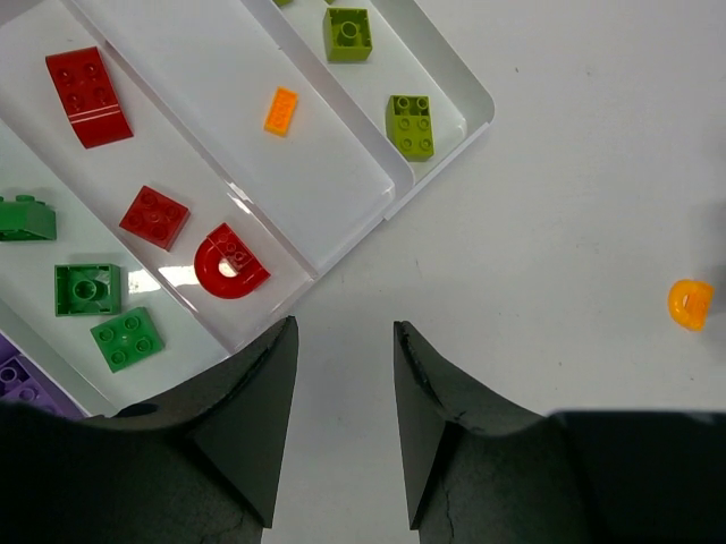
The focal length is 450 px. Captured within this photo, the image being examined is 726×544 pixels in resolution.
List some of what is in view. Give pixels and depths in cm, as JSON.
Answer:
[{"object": "small orange brick", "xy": [280, 111], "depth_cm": 32.9}, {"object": "white tray", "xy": [340, 181], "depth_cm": 34.7}]

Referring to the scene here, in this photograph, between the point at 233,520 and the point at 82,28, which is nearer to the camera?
the point at 233,520

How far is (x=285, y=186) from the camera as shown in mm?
335

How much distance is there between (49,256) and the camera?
289 millimetres

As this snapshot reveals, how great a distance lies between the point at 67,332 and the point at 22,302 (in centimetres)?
3.3

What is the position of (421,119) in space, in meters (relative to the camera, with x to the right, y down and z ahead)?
(0.047, -0.122, 0.347)

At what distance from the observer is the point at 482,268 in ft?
1.245

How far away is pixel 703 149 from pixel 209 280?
1.659 ft

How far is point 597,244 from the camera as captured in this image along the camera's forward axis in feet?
1.359

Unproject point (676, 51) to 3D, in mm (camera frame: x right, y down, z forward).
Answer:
(327, -232, 455)

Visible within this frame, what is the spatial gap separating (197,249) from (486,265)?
232 mm

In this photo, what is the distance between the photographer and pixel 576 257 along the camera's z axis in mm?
407

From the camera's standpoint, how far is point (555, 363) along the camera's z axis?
0.394 metres

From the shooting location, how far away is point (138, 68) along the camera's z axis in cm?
31.1

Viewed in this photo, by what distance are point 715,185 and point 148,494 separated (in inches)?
22.84

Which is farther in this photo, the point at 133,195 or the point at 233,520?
the point at 133,195

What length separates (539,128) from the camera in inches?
15.90

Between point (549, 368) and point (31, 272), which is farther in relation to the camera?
point (549, 368)
